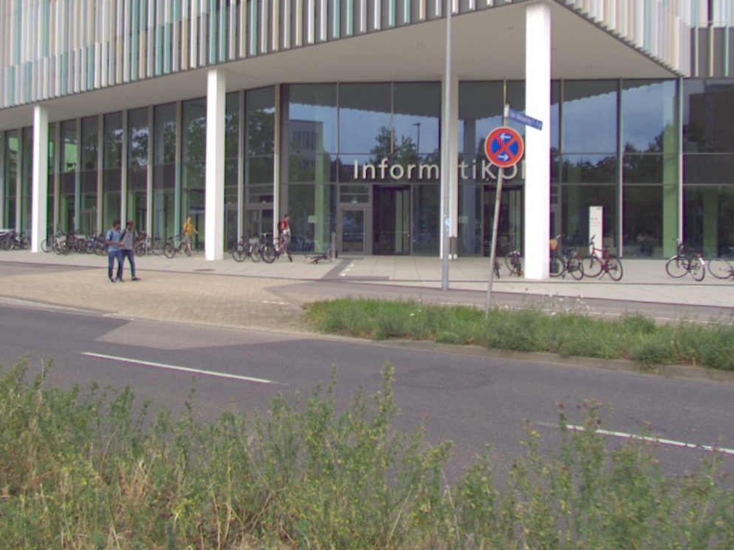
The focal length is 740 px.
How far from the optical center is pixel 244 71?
31.0 metres

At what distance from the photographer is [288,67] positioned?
99.2 feet

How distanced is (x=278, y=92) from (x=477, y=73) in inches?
358

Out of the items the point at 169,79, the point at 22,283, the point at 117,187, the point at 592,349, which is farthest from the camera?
the point at 117,187

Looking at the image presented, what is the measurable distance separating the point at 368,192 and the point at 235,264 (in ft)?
26.1

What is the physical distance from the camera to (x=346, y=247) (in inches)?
1344

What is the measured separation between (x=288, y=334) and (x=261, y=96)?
27085mm

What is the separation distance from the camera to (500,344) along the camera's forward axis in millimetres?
10298

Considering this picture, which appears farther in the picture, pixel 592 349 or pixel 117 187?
pixel 117 187

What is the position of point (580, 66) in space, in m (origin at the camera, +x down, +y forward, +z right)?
(-8.33, 30.63, 8.70)

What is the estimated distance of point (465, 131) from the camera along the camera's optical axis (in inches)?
1760

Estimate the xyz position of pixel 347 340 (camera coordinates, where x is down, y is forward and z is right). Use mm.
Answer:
(964, 11431, -320)

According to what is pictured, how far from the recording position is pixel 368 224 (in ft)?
112

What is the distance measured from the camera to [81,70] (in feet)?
116

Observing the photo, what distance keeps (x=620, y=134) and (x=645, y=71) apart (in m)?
2.84

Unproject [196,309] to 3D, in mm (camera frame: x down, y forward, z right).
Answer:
(688, 15172, -3536)

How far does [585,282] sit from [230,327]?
12493mm

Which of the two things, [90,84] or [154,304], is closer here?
[154,304]

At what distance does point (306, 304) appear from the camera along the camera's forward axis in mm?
15419

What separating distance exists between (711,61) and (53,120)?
35706 millimetres

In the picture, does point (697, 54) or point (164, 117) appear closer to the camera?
point (697, 54)

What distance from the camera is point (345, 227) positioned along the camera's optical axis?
112ft

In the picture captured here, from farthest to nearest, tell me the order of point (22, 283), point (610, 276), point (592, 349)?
point (610, 276) → point (22, 283) → point (592, 349)
